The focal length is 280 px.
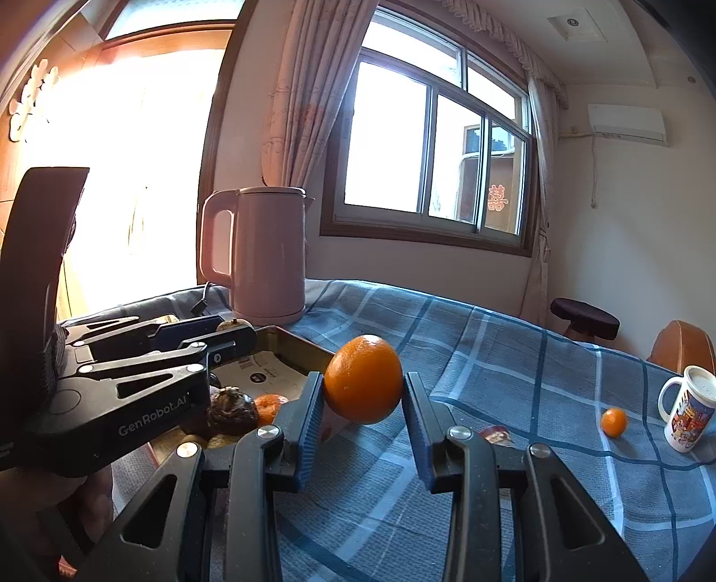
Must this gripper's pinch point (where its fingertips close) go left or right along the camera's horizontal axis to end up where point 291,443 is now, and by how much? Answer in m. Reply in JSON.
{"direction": "left", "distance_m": 0.022}

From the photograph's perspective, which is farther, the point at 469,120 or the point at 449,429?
the point at 469,120

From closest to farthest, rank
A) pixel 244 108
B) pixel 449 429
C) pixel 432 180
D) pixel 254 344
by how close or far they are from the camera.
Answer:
pixel 449 429
pixel 254 344
pixel 244 108
pixel 432 180

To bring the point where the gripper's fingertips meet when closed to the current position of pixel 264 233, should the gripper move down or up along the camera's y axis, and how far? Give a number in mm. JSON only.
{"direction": "up", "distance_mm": 155}

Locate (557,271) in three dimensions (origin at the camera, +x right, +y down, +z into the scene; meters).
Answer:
(1.782, -0.335, 2.014)

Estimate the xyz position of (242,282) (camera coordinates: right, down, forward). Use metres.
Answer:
(-0.197, -0.043, 0.426)

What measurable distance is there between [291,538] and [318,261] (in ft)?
3.819

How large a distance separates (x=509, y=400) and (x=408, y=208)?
4.497 ft

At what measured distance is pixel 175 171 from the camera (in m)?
0.859

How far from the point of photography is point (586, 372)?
291 millimetres

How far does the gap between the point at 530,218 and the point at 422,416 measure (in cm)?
240.4

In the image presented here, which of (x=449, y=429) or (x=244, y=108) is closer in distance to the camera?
(x=449, y=429)

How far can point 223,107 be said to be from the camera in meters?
0.799

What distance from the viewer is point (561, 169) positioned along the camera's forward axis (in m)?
1.771

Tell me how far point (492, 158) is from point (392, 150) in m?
0.904

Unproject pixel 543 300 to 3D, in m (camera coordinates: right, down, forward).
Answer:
(1.564, -0.071, 1.973)

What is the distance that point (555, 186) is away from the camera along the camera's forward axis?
6.028 feet

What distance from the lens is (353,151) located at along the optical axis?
120.5 centimetres

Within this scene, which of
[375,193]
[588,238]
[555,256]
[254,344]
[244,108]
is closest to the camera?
[254,344]

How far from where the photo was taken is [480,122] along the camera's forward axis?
1479mm

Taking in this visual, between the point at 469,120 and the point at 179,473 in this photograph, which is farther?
the point at 469,120

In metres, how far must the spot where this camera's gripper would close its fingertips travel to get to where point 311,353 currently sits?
0.178

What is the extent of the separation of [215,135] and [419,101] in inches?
44.89

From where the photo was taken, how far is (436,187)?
1505mm

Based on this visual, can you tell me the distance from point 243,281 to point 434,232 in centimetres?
127.8

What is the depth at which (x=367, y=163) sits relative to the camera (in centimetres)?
126.1

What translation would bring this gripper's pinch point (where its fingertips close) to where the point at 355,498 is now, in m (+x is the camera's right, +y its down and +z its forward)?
(-0.005, 0.099, 0.033)
